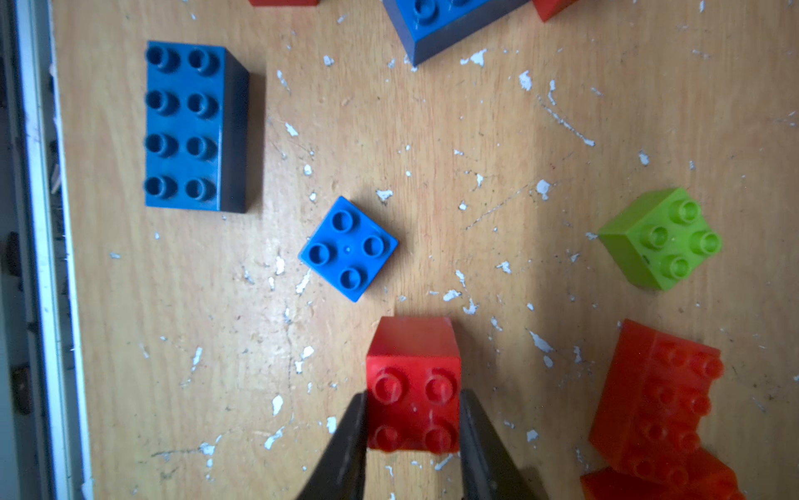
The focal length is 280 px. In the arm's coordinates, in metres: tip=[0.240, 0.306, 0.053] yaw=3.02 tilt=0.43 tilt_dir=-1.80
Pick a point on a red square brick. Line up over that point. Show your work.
Red square brick: pixel (413, 381)
Going straight down, the gripper lands at: (406, 407)
Offset right in the picture ≈ 0.002 m
Offset up in the picture ≈ 0.011 m
Picture right, in the arm's axes = (cos(yaw), sin(yaw)) = (cos(3.02), sin(3.02)) = (-0.993, 0.121)
Picture up, in the arm's axes = (-sin(yaw), cos(yaw)) = (-0.121, -0.993)
Move = offset right * picture right + offset up * picture up = 0.002 * (-0.993, 0.121) + 0.011 * (-0.121, -0.993) = (-0.003, -0.011) m
Target = tip + move = (0.240, 0.306) + (-0.003, -0.011) = (0.237, 0.295) m
Length of the move = sqrt((-0.003)^2 + (-0.011)^2) = 0.011 m
Lined up to begin with (within 0.02 m)? 0.011 < 0.02, so yes
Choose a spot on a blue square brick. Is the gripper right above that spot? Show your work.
Blue square brick: pixel (348, 248)
Going straight down, the gripper lands at: (406, 407)
Offset right in the picture ≈ -0.023 m
Offset up in the picture ≈ 0.050 m
Picture right, in the arm's axes = (cos(yaw), sin(yaw)) = (cos(3.02), sin(3.02)) = (-0.993, 0.121)
Picture up, in the arm's axes = (-sin(yaw), cos(yaw)) = (-0.121, -0.993)
Move = offset right * picture right + offset up * picture up = -0.023 * (-0.993, 0.121) + 0.050 * (-0.121, -0.993) = (0.017, -0.052) m
Target = tip + move = (0.240, 0.306) + (0.017, -0.052) = (0.257, 0.254) m
Length of the move = sqrt(0.017^2 + (-0.052)^2) = 0.055 m
Lined up (within 0.02 m)? 0.055 >= 0.02, so no
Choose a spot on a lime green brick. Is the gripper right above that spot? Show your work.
Lime green brick: pixel (661, 238)
Going straight down, the gripper lands at: (406, 407)
Offset right in the picture ≈ 0.110 m
Offset up in the picture ≈ 0.055 m
Picture right, in the arm's axes = (cos(yaw), sin(yaw)) = (cos(3.02), sin(3.02)) = (-0.993, 0.121)
Picture up, in the arm's axes = (-sin(yaw), cos(yaw)) = (-0.121, -0.993)
Move = offset right * picture right + offset up * picture up = 0.110 * (-0.993, 0.121) + 0.055 * (-0.121, -0.993) = (-0.116, -0.041) m
Target = tip + move = (0.240, 0.306) + (-0.116, -0.041) = (0.124, 0.265) m
Length of the move = sqrt((-0.116)^2 + (-0.041)^2) = 0.123 m
Lined up (within 0.02 m)? 0.123 >= 0.02, so no
